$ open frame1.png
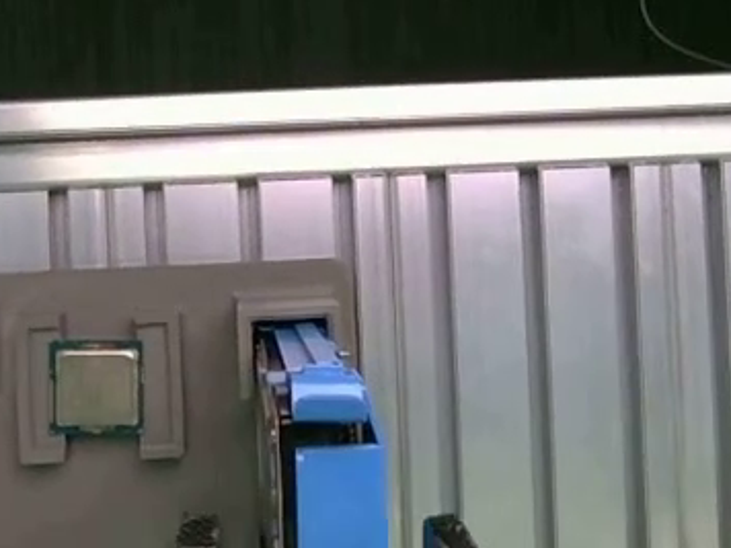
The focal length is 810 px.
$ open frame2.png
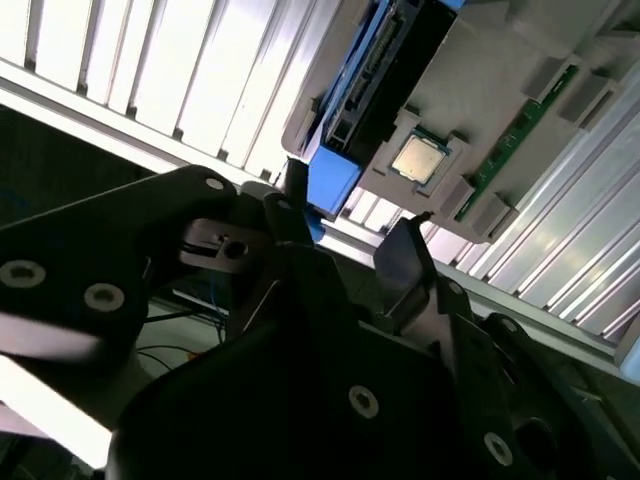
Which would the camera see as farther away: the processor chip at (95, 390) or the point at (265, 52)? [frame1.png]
point at (265, 52)
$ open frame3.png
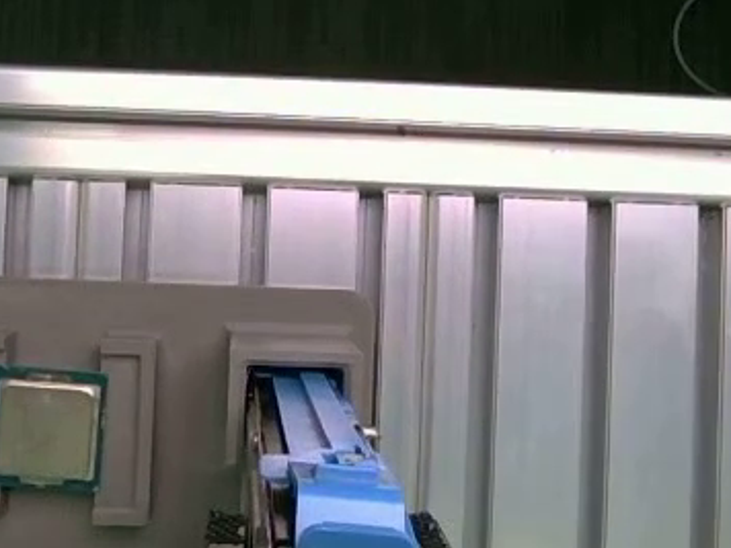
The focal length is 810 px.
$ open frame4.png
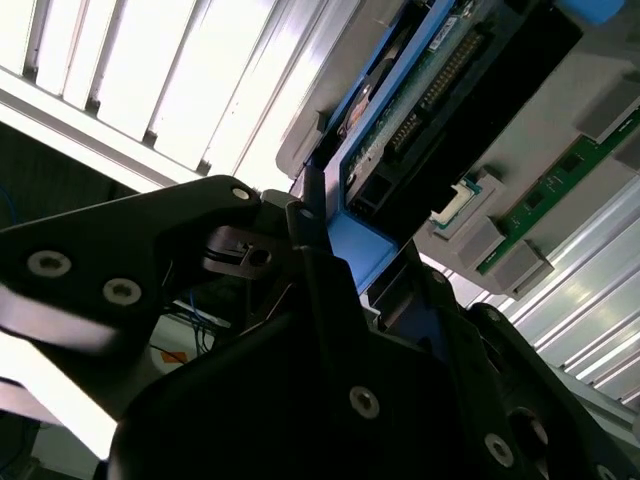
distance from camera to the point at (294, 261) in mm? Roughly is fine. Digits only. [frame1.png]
334
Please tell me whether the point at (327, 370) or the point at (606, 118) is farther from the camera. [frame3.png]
point at (606, 118)
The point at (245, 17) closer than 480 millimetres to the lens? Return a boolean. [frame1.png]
False
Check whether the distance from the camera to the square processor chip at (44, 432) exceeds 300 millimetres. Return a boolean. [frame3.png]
False
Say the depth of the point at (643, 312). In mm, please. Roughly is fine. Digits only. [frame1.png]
364
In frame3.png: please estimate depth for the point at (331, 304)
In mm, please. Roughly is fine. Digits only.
269
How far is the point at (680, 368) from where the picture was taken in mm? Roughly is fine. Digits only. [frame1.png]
367
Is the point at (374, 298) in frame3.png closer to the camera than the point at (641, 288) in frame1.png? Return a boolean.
True
